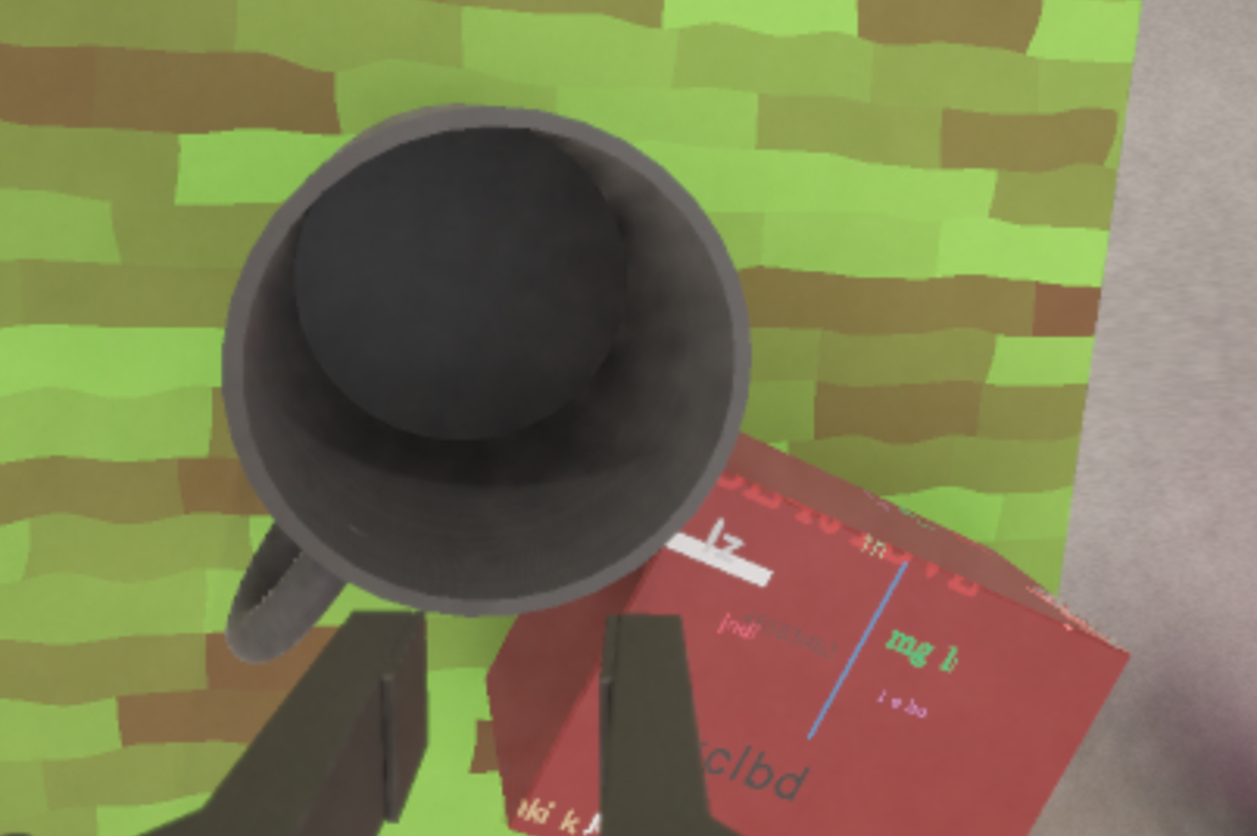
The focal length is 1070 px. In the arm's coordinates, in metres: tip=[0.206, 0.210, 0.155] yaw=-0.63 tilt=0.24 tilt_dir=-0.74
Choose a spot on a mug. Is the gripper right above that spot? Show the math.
Mug: at (475, 369)
Going straight down, the gripper lands at: (457, 393)
Gap right in the image: about 0.004 m
Gap up in the image: about 0.006 m
Image right, in the arm's axes = (cos(yaw), sin(yaw)) = (cos(-0.63), sin(-0.63)) = (0.808, -0.589)
Image up, in the arm's axes = (-sin(yaw), cos(yaw)) = (0.589, 0.808)
Move = gap right * image right + gap up * image up = 0.004 * (0.808, -0.589) + 0.006 * (0.589, 0.808) = (0.007, 0.002) m
New position = tip + move = (0.206, 0.210) + (0.007, 0.002) = (0.213, 0.212) m
Distance to move = sqrt(0.007^2 + 0.002^2) = 0.007 m
Lined up (within 0.02 m)? 0.007 < 0.02, so yes
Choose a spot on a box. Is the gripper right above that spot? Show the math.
Box: at (825, 684)
Going straight down, the gripper lands at: (457, 393)
Gap right in the image: about 0.075 m
Gap up in the image: about -0.054 m
Image right, in the arm's axes = (cos(yaw), sin(yaw)) = (cos(-0.63), sin(-0.63)) = (0.808, -0.589)
Image up, in the arm's axes = (-sin(yaw), cos(yaw)) = (0.589, 0.808)
Move = gap right * image right + gap up * image up = 0.075 * (0.808, -0.589) + (-0.054) * (0.589, 0.808) = (0.029, -0.088) m
New position = tip + move = (0.206, 0.210) + (0.029, -0.088) = (0.235, 0.122) m
Distance to move = sqrt(0.029^2 + (-0.088)^2) = 0.093 m
Lined up (within 0.02 m)? 0.093 >= 0.02, so no
